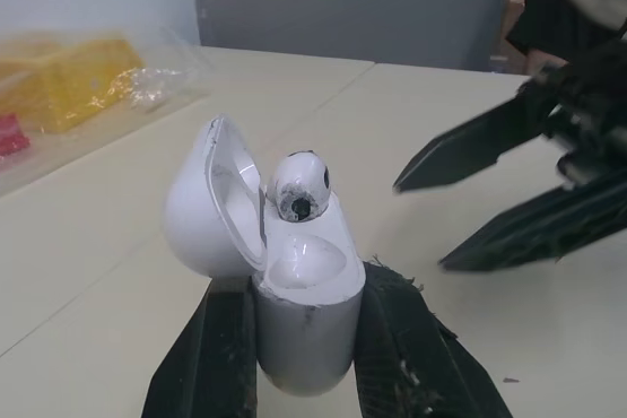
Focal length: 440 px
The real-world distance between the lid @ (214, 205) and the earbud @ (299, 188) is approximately 1 inch.
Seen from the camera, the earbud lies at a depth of 4 inches.
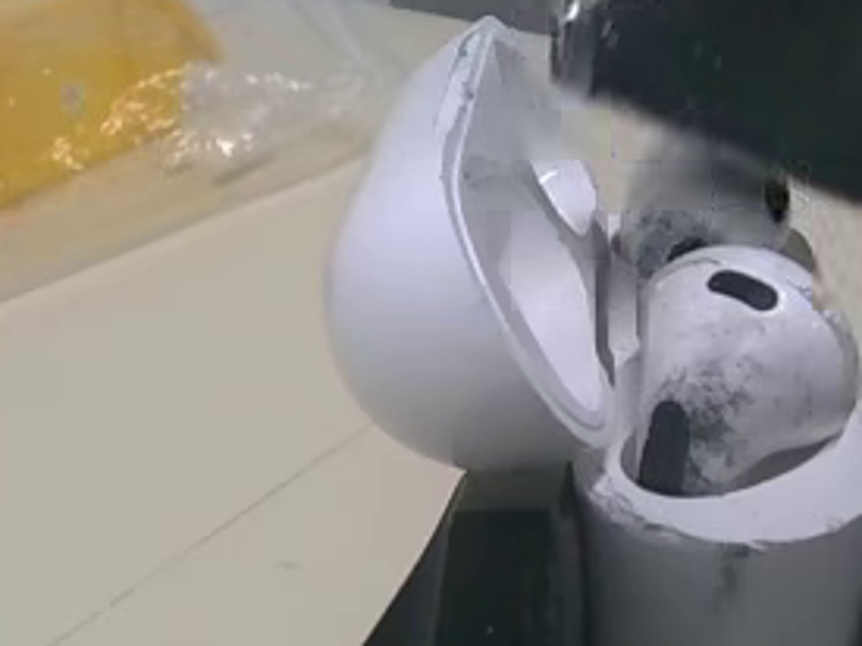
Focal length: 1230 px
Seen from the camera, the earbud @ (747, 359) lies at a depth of 3 inches.
